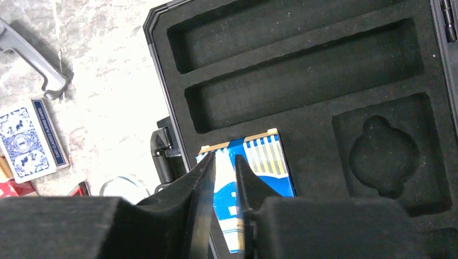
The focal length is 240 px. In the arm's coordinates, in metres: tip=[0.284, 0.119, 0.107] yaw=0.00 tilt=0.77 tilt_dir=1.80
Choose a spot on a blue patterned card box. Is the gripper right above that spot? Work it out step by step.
Blue patterned card box: at (31, 145)
Going straight down, the gripper lands at: (236, 146)
Error right in the picture ≈ -0.258 m
Error up in the picture ≈ -0.020 m
Picture right, in the arm's axes = (cos(yaw), sin(yaw)) = (cos(0.00), sin(0.00)) = (1.000, 0.000)
Picture up, in the arm's axes = (-sin(yaw), cos(yaw)) = (0.000, 1.000)
Move = error right · picture right + error up · picture up = -0.258 · (1.000, 0.000) + (-0.020) · (0.000, 1.000) = (-0.258, -0.020) m
New position = tip + move = (0.284, 0.119) + (-0.258, -0.020) = (0.026, 0.099) m
Length of the move = √((-0.258)² + (-0.020)²) = 0.259 m
Lined up (within 0.02 m)? 0.259 ≥ 0.02, so no
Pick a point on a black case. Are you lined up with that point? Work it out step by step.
Black case: at (323, 69)
Going straight down, the gripper lands at: (236, 146)
Error right in the picture ≈ 0.067 m
Error up in the picture ≈ 0.061 m
Picture right, in the arm's axes = (cos(yaw), sin(yaw)) = (cos(0.00), sin(0.00)) = (1.000, 0.000)
Picture up, in the arm's axes = (-sin(yaw), cos(yaw)) = (0.000, 1.000)
Move = error right · picture right + error up · picture up = 0.067 · (1.000, 0.000) + 0.061 · (0.000, 1.000) = (0.067, 0.061) m
New position = tip + move = (0.284, 0.119) + (0.067, 0.061) = (0.351, 0.180) m
Length of the move = √(0.067² + 0.061²) = 0.091 m
Lined up (within 0.02 m)? 0.091 ≥ 0.02, so no
